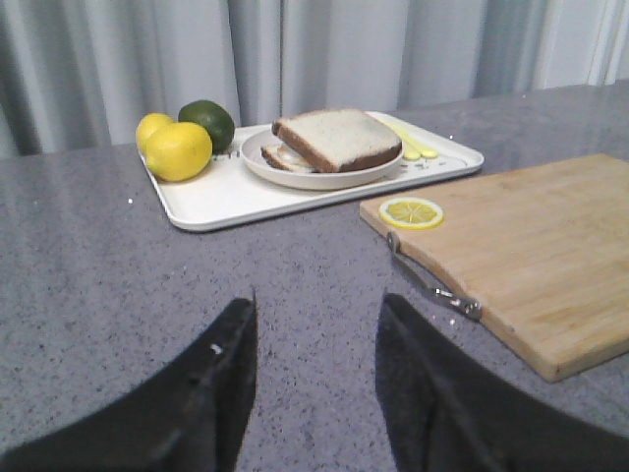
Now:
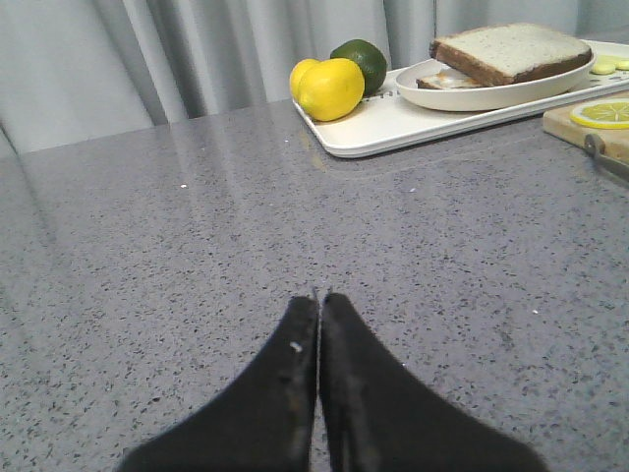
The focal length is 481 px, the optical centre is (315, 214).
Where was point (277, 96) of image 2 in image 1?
[122, 141]
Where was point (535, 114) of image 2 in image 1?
[355, 198]
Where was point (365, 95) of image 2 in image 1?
[213, 154]
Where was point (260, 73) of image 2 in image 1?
[105, 116]
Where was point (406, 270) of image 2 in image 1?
hidden
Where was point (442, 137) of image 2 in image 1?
[279, 213]
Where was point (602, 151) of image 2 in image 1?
[398, 250]
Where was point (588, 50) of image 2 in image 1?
[399, 143]
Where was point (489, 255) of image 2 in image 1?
[305, 349]
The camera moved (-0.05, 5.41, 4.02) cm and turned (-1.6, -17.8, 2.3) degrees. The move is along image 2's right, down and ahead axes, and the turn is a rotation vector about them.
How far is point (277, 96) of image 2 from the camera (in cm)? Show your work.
In image 1: (122, 141)
Lens distortion: small
Corrected for the turn = (122, 141) rotated by (1.6, 17.8, -2.3) degrees = (278, 137)
Shift in y = 137 - 96 = 41 px
Pixels from centre = 137 - 214 = -77 px
Depth = (focal length × move down - pixels from centre × move ahead) / shift = (481 × 5.41 - (-77) × 4.02) / 41 = (2602.21 - (-309.54)) / 41 = 2911.75 / 41 = 71.0 cm
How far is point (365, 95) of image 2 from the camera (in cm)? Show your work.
In image 1: (213, 154)
Lens distortion: small
Corrected for the turn = (213, 154) rotated by (1.6, 17.8, -2.3) degrees = (361, 142)
Shift in y = 142 - 95 = 47 px
Pixels from centre = 142 - 214 = -72 px
Depth = (focal length × move down - pixels from centre × move ahead) / shift = (481 × 5.41 - (-72) × 4.02) / 47 = (2602.21 - (-289.44)) / 47 = 2891.65 / 47 = 61.5 cm
